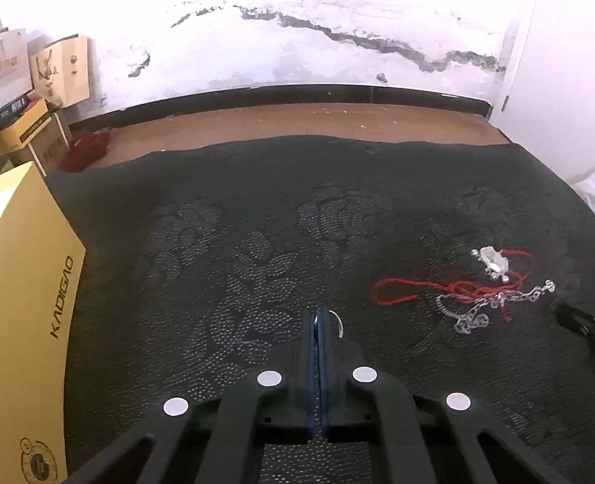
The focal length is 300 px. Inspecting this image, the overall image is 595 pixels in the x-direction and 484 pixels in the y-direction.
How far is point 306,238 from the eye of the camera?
25.1 centimetres

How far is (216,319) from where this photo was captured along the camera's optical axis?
202 mm

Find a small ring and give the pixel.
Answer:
(337, 321)

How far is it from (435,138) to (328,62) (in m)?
0.637

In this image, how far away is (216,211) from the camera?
10.63 inches

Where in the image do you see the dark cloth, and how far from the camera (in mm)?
[236, 230], 256 mm

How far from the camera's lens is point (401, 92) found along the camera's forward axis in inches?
55.02

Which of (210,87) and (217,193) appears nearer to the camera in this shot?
(217,193)

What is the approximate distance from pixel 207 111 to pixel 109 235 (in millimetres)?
1328

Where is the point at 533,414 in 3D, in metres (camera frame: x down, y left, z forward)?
(0.131, -0.177, 0.141)

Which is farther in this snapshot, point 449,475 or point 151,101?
point 151,101

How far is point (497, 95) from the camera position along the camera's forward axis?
133.7 centimetres

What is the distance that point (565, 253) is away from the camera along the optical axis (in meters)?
0.242

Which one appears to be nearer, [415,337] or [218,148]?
[415,337]

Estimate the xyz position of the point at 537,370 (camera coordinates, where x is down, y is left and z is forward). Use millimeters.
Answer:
(104, -192, 165)

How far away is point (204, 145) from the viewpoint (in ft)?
3.814

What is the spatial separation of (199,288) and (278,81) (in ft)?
4.515

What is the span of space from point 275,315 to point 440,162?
0.926ft

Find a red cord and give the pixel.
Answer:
(461, 288)

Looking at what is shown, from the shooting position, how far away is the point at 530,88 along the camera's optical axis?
1.057 metres
